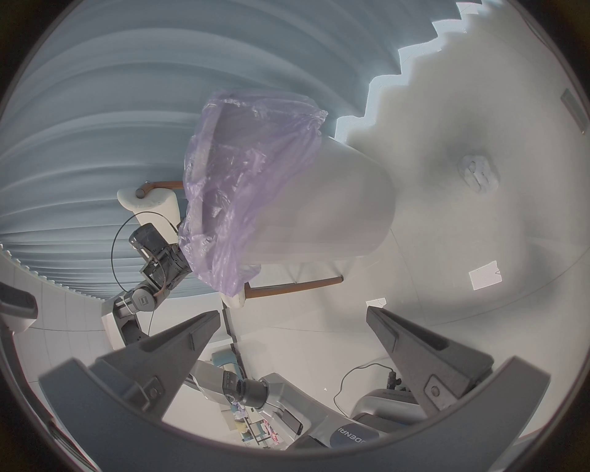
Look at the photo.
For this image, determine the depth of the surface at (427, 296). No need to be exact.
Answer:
The surface at (427, 296) lies at roughly 36 cm from the camera.
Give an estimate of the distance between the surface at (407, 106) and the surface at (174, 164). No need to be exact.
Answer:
The vector from the surface at (407, 106) to the surface at (174, 164) has a length of 79 cm.
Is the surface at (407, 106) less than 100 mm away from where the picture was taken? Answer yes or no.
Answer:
No.
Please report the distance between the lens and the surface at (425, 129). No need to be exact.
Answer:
From the viewpoint of this photo, the surface at (425, 129) is 32 cm away.
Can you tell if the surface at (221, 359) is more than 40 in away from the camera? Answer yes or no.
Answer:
Yes.
